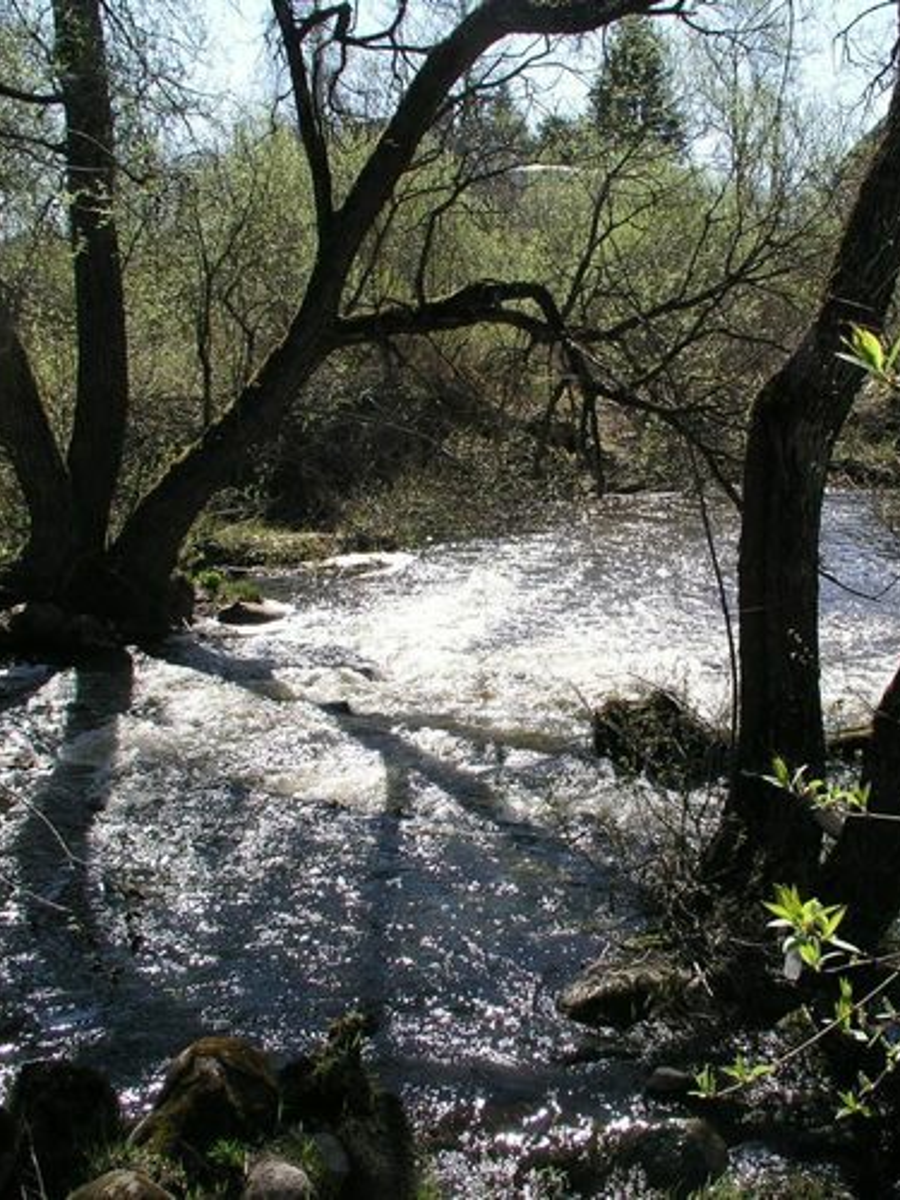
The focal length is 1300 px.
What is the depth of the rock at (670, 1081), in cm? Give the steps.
Edges: (644, 1083), (696, 1083)
Physical size ≈ 22.3 cm
Size in pixels = 696 - 644 = 52 px
Depth = focal length * physical size / size in pixels = 1300 * 22.3 / 52 = 557.5 cm
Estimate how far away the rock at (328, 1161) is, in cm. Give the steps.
Edges: (323, 1131), (339, 1199)
Physical size ≈ 26.3 cm
Size in pixels = sqrt((339 - 323)^2 + (1199 - 1131)^2) = 70 px
Depth = focal length * physical size / size in pixels = 1300 * 26.3 / 70 = 488.4 cm
